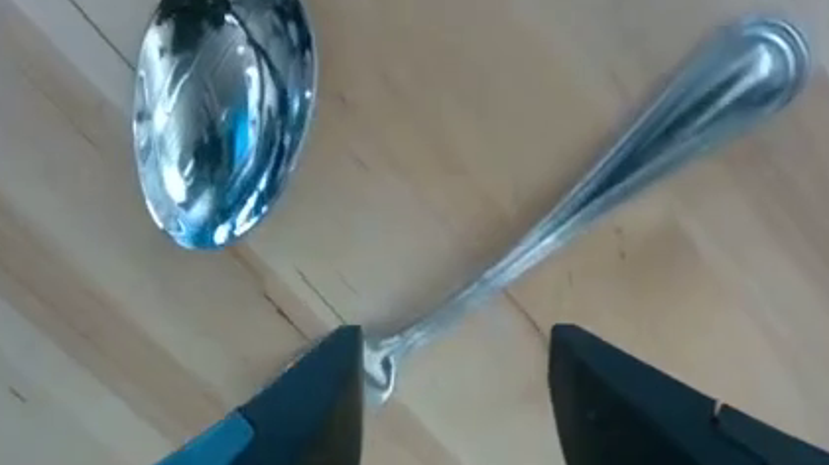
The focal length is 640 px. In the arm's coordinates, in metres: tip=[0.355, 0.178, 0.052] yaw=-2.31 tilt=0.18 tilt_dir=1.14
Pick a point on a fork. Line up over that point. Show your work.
Fork: at (572, 215)
Going straight down, the gripper lands at: (494, 226)
Gap right in the picture ≈ 0.019 m
Gap up in the picture ≈ 0.004 m
Picture right, in the arm's axes = (cos(yaw), sin(yaw)) = (cos(-2.31), sin(-2.31)) = (-0.674, -0.739)
Picture up, in the arm's axes = (-sin(yaw), cos(yaw)) = (0.739, -0.674)
Move = gap right × picture right + gap up × picture up = 0.019 × (-0.674, -0.739) + 0.004 × (0.739, -0.674) = (-0.010, -0.017) m
Goal = tip + move = (0.355, 0.178) + (-0.010, -0.017) = (0.345, 0.161) m
Length of the move = √((-0.010)² + (-0.017)²) = 0.01972 m
Already lined up (within 0.02 m)? 0.01972 < 0.02, so yes
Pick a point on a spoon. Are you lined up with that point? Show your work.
Spoon: at (221, 97)
Going straight down, the gripper lands at: (494, 226)
Gap right in the picture ≈ -0.061 m
Gap up in the picture ≈ 0.035 m
Picture right, in the arm's axes = (cos(yaw), sin(yaw)) = (cos(-2.31), sin(-2.31)) = (-0.674, -0.739)
Picture up, in the arm's axes = (-sin(yaw), cos(yaw)) = (0.739, -0.674)
Move = gap right × picture right + gap up × picture up = -0.061 × (-0.674, -0.739) + 0.035 × (0.739, -0.674) = (0.067, 0.021) m
Goal = tip + move = (0.355, 0.178) + (0.067, 0.021) = (0.422, 0.199) m
Length of the move = √(0.067² + 0.021²) = 0.070 m
Lined up (within 0.02 m)? 0.070 ≥ 0.02, so no
